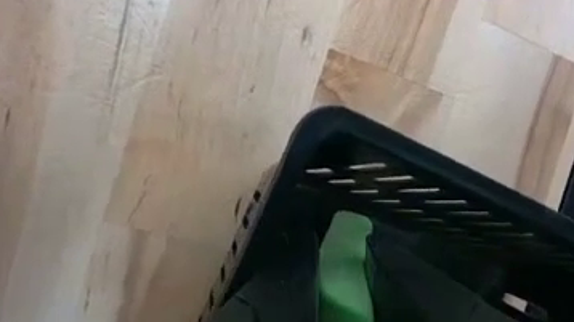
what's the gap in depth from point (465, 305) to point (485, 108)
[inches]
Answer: About 3 in
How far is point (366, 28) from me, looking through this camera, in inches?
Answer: About 6 in
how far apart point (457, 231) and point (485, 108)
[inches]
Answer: About 2 in
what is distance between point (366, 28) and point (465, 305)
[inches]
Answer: About 4 in
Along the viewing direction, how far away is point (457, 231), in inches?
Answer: About 5 in
